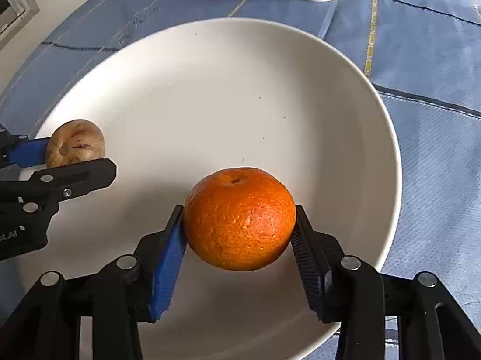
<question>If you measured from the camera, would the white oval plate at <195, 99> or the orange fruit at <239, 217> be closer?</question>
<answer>the orange fruit</answer>
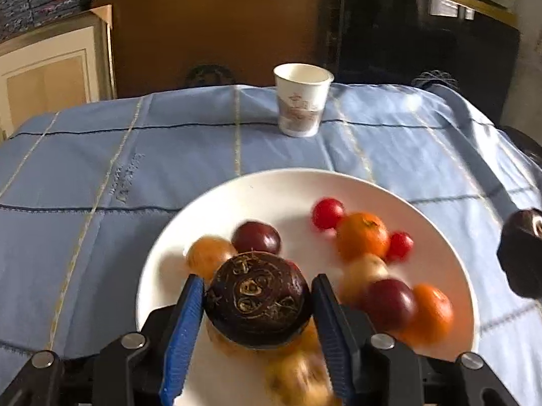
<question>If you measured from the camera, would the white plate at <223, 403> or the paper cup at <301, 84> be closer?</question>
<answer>the white plate</answer>
